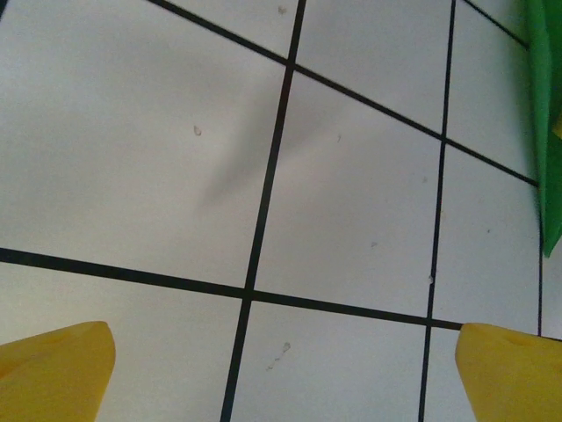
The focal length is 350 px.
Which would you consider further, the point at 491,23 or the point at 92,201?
the point at 491,23

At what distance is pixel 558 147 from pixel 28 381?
0.990ft

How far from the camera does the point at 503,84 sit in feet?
0.748

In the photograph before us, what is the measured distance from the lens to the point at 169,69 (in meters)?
0.129

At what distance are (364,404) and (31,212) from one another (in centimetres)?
14.9

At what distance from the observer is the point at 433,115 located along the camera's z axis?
19.3 centimetres

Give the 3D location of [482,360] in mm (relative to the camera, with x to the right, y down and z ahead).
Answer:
(49, 36, 83)

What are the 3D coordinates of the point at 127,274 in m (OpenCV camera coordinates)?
(-0.050, 0.020, 0.115)

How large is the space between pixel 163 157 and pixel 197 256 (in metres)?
0.037

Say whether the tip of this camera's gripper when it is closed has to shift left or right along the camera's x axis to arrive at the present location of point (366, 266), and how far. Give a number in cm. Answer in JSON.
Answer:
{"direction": "right", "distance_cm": 3.9}

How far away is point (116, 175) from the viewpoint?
0.382ft

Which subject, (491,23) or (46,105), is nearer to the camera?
(46,105)

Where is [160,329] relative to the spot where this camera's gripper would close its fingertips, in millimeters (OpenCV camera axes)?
(-42, 5, 24)

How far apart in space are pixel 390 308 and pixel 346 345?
3.0 centimetres

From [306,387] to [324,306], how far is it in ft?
0.108

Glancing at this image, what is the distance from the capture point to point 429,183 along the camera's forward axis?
0.608ft

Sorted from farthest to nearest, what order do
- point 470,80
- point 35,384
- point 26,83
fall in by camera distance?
point 470,80 → point 26,83 → point 35,384

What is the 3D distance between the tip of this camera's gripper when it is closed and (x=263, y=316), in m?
0.042

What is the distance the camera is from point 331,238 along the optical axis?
0.153 metres

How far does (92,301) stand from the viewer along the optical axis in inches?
4.30

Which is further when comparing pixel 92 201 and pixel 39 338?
pixel 92 201

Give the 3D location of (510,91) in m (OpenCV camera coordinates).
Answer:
(0.155, -0.081, 0.231)

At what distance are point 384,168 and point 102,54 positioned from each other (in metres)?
0.129

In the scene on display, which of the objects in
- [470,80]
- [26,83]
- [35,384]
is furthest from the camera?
[470,80]

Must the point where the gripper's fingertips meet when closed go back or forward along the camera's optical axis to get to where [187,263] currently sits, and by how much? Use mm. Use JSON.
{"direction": "forward", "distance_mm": 30}

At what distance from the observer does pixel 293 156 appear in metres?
0.149

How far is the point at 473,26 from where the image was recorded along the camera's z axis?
220mm
